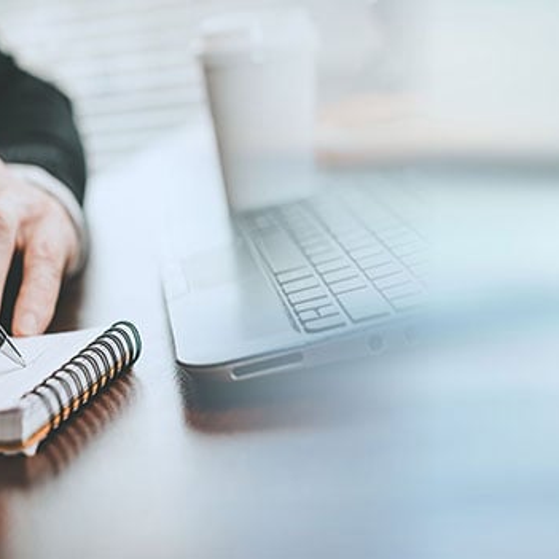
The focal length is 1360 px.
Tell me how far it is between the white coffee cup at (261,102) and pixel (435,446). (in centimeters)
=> About 34.3 centimetres
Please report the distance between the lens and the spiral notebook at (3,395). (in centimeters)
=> About 54.4 centimetres
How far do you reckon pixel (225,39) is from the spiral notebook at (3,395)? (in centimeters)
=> About 31.2 centimetres
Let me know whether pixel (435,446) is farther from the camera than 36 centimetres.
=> Yes
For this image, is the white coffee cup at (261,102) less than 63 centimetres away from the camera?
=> No
